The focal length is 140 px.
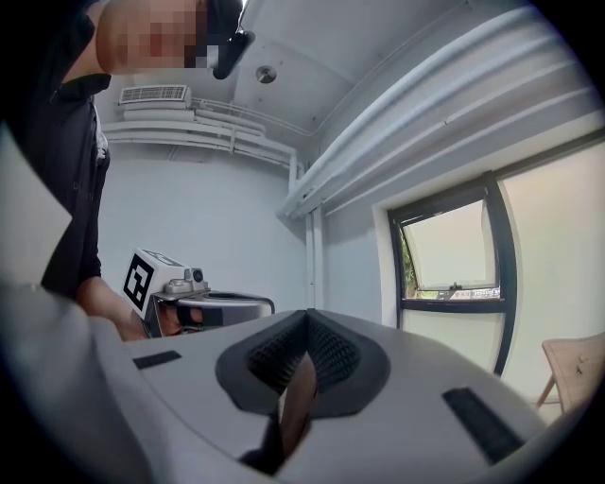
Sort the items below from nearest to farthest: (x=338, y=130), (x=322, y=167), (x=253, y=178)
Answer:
(x=322, y=167) < (x=338, y=130) < (x=253, y=178)

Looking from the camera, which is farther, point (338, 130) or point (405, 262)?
point (338, 130)

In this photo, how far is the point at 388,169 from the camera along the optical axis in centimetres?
103.8

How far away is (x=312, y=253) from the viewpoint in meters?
1.669

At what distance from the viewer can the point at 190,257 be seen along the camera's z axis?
1383 millimetres

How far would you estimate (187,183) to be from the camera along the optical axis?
1471 mm

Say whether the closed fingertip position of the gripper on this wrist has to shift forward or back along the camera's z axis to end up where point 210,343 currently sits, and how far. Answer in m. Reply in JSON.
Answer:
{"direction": "back", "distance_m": 0.056}

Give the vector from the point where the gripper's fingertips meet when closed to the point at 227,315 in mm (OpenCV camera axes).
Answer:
(-76, 27, 26)

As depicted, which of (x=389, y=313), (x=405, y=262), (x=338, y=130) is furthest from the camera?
(x=338, y=130)

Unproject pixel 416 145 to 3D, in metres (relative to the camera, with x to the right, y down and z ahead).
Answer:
(0.782, -0.670, 0.740)

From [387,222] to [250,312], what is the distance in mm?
1454

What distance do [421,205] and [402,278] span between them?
2.242 feet

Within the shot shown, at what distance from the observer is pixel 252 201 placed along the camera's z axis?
6.026 feet

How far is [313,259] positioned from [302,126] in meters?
1.990

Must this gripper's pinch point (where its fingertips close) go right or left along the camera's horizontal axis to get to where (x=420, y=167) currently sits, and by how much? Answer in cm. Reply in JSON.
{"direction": "right", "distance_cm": 84.8}

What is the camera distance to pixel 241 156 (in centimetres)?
185.3

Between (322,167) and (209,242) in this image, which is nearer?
(322,167)

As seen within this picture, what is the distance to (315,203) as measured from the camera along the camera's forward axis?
1536mm

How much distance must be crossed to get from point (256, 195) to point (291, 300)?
1506 mm

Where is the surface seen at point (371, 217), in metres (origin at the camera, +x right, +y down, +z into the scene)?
(0.603, -0.203, 1.209)

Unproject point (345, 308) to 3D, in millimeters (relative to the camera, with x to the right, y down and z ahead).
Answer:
(431, 725, 1405)

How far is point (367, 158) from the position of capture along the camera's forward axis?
0.878 metres

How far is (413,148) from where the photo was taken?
780mm

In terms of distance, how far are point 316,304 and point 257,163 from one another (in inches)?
83.39

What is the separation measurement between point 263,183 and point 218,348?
216.4cm

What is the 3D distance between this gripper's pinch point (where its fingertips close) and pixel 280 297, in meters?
1.812

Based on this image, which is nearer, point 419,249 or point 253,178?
point 419,249
